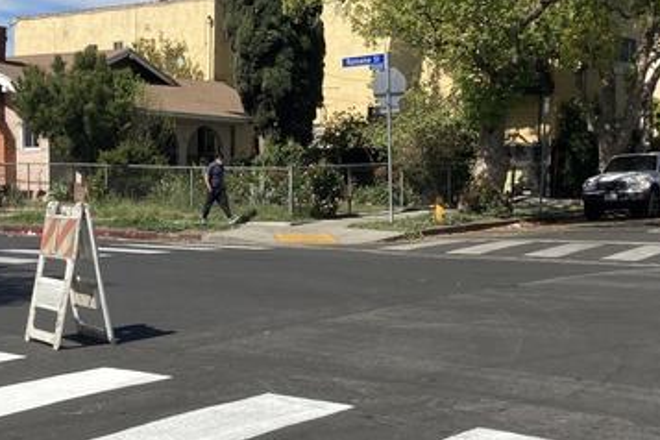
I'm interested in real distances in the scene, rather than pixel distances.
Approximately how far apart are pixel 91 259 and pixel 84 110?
21246 millimetres

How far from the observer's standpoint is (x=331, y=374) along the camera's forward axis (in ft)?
28.0

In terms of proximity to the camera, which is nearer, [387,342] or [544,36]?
[387,342]

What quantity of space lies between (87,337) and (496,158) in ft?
72.3

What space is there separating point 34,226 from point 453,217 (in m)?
10.1

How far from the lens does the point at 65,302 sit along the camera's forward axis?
9638mm

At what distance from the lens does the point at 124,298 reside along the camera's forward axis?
12766 millimetres

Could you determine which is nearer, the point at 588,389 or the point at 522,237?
the point at 588,389

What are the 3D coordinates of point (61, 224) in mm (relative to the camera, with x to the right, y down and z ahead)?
(-2364, 39, 9936)

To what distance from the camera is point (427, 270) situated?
1645 centimetres

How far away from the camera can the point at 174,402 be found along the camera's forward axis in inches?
296

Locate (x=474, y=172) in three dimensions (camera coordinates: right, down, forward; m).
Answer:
(3.96, -1.29, 31.72)

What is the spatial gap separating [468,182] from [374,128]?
446cm

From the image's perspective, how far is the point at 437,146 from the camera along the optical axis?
30.7 meters

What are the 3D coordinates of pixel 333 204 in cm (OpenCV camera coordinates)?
(8, -38, 2828)

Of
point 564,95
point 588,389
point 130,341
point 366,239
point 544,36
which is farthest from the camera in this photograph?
point 564,95

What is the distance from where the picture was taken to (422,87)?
39.1 m

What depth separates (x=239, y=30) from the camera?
114 ft

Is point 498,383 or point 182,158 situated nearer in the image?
point 498,383

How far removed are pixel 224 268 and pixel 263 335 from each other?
236 inches

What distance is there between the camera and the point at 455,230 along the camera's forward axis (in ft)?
86.0

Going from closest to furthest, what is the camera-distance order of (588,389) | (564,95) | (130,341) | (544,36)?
(588,389)
(130,341)
(544,36)
(564,95)

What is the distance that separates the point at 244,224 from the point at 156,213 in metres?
2.68
